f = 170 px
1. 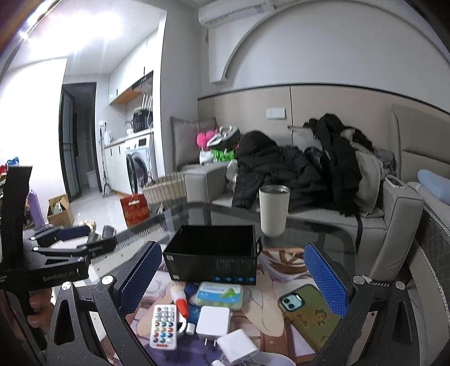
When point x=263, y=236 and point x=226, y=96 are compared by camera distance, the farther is point x=226, y=96.
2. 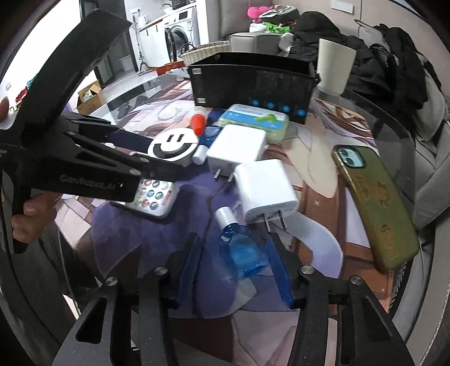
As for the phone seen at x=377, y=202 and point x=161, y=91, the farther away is point x=161, y=91.
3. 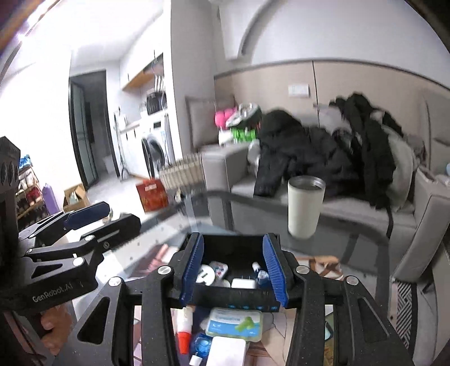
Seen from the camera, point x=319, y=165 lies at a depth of 0.745 metres.
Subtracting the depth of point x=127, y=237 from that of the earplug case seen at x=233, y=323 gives 0.083 metres.
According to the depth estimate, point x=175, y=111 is 1.292 metres from the camera.
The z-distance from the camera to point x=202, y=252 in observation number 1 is 0.396 metres.
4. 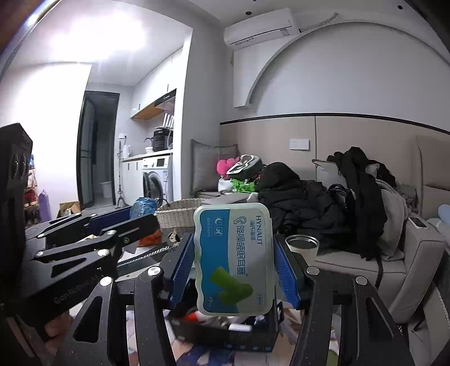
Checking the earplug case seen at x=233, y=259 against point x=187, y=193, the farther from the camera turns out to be point x=187, y=193.
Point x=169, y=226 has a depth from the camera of 1.212 metres.
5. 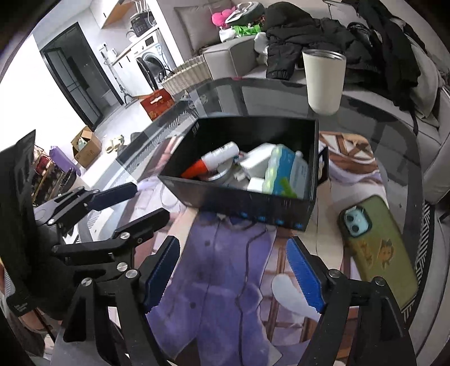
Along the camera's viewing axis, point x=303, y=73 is 0.568 metres out.
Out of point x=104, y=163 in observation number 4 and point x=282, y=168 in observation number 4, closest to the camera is point x=282, y=168 in observation number 4.
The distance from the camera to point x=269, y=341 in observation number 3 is 0.175 metres.
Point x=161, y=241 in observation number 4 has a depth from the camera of 1.479 metres.
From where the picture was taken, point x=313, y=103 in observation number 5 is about 0.287 metres away.
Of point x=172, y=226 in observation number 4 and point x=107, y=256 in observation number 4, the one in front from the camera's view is point x=107, y=256 in observation number 4.
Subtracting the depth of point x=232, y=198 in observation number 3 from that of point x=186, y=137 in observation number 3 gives 0.809 metres.
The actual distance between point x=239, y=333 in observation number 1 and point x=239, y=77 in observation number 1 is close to 1.856 metres.
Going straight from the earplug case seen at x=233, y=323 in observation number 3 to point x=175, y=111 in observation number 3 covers 1.501 metres.
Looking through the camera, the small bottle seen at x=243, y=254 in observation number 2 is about 0.110 metres away.
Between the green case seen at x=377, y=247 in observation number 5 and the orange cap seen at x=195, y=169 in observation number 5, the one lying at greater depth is the orange cap.
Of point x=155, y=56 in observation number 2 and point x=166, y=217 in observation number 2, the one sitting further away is point x=155, y=56 in observation number 2.
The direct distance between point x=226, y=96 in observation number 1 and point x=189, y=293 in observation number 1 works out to 1.736 metres.
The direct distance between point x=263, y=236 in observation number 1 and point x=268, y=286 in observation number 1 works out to 0.195 metres.
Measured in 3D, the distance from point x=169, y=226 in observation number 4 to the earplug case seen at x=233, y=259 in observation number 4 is 1.227 metres.
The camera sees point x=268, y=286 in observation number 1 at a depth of 0.292 metres.
